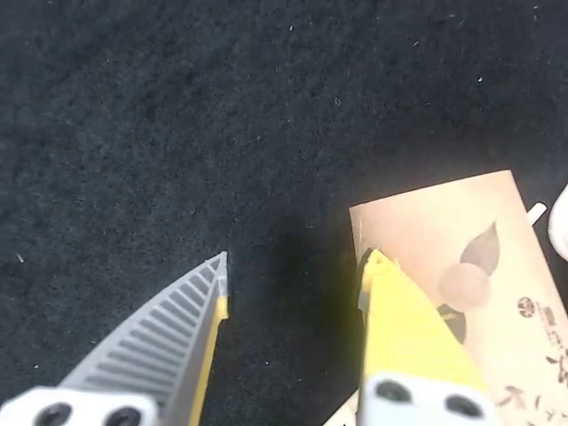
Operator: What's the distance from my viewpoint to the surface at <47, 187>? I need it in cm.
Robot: Roughly 14 cm from the viewpoint.
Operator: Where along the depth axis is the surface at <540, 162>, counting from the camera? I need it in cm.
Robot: Close to 17 cm.
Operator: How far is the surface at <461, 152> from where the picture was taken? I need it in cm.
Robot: It's roughly 16 cm from the lens.
